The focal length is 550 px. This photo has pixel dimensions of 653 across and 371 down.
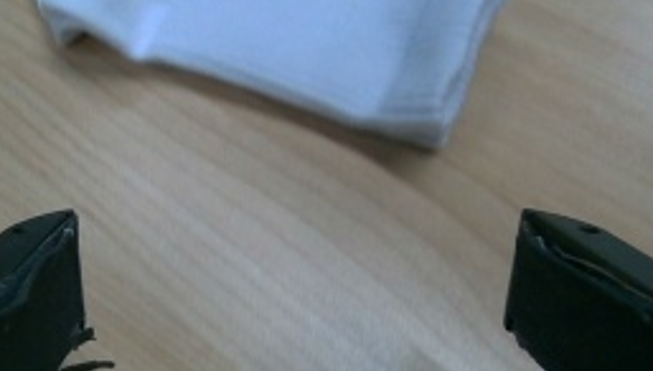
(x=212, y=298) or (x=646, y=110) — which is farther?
(x=646, y=110)

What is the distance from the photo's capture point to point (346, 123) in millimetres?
174

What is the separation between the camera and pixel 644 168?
0.568 ft

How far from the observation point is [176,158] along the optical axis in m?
0.17

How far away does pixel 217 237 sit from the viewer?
15.6 centimetres

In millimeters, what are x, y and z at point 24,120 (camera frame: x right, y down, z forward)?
(-102, -22, 175)

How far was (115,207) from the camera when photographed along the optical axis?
0.16 metres

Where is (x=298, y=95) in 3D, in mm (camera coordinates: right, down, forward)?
(-9, -29, 177)

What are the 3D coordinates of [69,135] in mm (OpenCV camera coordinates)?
(-84, -16, 172)

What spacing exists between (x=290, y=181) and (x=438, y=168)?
0.144 ft

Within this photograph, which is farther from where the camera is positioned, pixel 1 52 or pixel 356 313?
pixel 1 52

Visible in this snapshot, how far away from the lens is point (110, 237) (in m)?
0.15

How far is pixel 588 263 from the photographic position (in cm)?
8.4

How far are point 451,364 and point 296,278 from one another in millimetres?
45

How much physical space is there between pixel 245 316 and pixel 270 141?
0.187 ft

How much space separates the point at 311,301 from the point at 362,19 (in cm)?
9.6

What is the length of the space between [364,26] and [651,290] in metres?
0.13

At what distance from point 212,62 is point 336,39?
1.66 inches

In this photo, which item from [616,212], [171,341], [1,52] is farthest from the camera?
[1,52]

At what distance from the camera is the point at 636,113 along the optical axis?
18.3 cm

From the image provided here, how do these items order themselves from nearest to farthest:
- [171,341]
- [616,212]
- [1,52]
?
[171,341] < [616,212] < [1,52]

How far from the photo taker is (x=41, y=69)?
0.19 meters
